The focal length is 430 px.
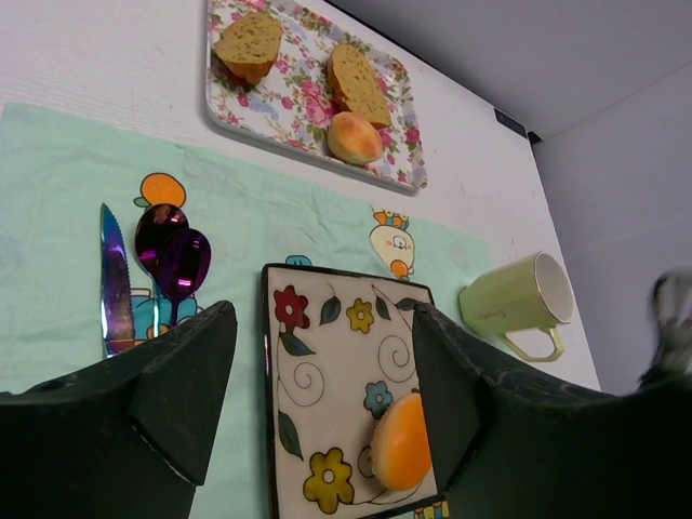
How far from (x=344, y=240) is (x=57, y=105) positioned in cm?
27.1

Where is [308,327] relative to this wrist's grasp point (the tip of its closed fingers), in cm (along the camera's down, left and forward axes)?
(3.9, 2.0, 22.6)

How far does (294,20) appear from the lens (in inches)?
20.22

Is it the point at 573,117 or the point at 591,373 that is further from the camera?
the point at 573,117

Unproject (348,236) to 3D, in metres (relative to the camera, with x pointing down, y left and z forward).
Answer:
(-0.029, -0.012, 0.452)

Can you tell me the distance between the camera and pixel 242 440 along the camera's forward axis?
317mm

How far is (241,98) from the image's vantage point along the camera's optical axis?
42.2cm

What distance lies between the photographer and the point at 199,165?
1.218 ft

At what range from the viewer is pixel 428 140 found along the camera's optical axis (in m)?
0.618

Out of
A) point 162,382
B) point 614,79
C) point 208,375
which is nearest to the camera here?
point 162,382

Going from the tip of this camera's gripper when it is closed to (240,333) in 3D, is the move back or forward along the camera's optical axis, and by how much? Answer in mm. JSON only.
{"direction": "forward", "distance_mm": 193}

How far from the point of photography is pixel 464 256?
575mm

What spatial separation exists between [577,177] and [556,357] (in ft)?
1.718

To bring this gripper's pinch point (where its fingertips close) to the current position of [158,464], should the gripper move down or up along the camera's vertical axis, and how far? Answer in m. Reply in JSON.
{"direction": "down", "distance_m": 0.023}

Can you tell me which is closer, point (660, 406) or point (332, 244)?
point (660, 406)

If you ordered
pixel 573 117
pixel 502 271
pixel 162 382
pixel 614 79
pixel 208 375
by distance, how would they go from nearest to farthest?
pixel 162 382 < pixel 208 375 < pixel 502 271 < pixel 614 79 < pixel 573 117

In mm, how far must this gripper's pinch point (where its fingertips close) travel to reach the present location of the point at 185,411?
62

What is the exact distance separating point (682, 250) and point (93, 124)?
32.76 inches

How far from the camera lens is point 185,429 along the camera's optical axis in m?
0.098

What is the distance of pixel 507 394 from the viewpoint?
0.230 feet

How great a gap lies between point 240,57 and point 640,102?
0.743m

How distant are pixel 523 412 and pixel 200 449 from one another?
8.3 centimetres

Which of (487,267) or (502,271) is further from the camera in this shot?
(487,267)

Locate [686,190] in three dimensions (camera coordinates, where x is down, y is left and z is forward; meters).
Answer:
(-0.119, -0.571, 0.688)

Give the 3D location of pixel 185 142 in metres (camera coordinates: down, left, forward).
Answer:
(-0.107, 0.134, 0.371)

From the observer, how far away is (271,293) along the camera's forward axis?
35.4 cm

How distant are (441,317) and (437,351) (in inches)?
0.49
